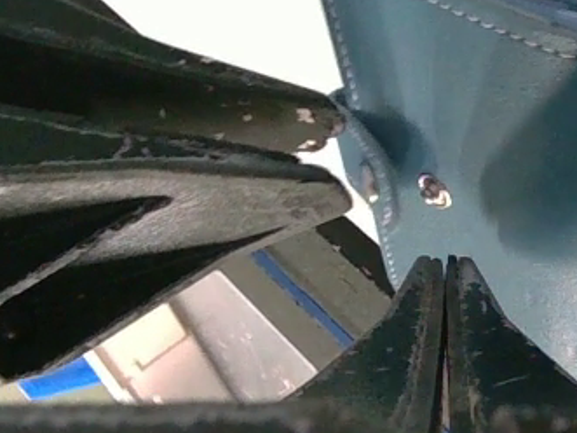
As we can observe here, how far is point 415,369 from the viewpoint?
88mm

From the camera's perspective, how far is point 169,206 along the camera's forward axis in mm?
150

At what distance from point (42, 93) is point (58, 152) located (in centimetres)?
2.6

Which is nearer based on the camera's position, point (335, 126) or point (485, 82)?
point (485, 82)

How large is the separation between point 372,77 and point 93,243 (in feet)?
0.20

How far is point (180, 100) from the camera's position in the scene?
159mm

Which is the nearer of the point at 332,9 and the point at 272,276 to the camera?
the point at 332,9

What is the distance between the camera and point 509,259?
0.15 metres

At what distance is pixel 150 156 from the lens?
0.14 metres

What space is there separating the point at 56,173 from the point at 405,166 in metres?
0.07

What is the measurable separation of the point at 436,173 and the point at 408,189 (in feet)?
0.04

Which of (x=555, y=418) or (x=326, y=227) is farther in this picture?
(x=326, y=227)

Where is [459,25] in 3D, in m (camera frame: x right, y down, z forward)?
(0.028, -0.031, 0.120)

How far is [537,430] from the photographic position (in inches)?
1.29

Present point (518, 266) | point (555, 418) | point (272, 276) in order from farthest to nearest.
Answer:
point (272, 276), point (518, 266), point (555, 418)

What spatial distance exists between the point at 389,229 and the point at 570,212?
0.06 m

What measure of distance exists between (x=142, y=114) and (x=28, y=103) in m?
0.02

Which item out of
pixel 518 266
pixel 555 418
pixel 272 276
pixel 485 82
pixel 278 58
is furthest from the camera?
pixel 272 276

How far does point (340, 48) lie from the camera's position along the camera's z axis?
0.15 metres

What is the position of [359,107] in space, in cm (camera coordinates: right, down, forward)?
(1.6, -2.4, 16.3)

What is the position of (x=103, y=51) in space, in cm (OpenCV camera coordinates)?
(-3.4, -3.1, 15.0)

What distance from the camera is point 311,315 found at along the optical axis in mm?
318

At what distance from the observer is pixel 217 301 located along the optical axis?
0.45 metres
